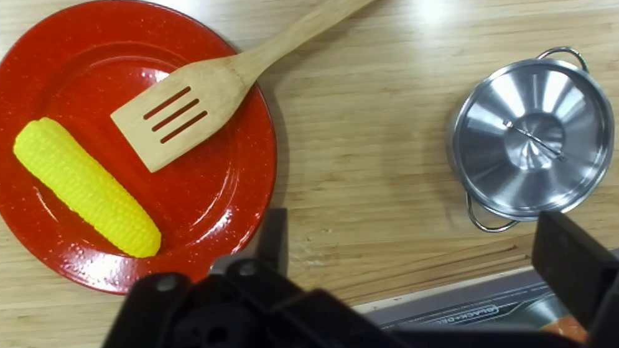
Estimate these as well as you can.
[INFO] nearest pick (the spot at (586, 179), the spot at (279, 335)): spot at (279, 335)
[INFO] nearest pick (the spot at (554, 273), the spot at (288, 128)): spot at (554, 273)
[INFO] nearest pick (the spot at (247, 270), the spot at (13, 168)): spot at (247, 270)
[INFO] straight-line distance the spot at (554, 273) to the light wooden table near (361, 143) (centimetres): 26.5
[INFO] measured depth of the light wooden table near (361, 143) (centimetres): 40.0
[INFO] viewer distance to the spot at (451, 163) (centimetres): 35.8
